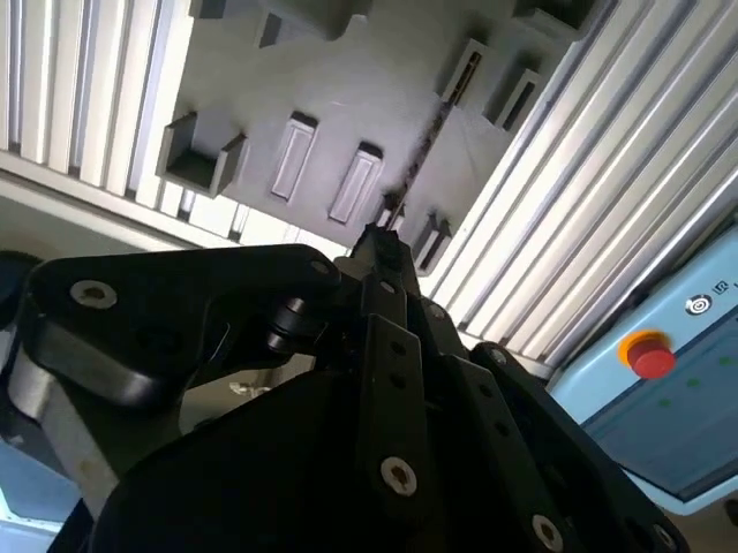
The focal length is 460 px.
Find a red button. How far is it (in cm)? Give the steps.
Position in the image: (652, 360)
Endpoints: (636, 373), (665, 344)
Size in pixels = sqrt((665 - 636)^2 + (373 - 344)^2) = 41 px
Real size: about 2.9 cm
Depth = focal length * real size / size in pixels = 460 * 2.9 / 41 = 32.5 cm
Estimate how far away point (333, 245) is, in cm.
34.5
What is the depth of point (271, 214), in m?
0.33
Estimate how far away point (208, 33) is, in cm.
27.0
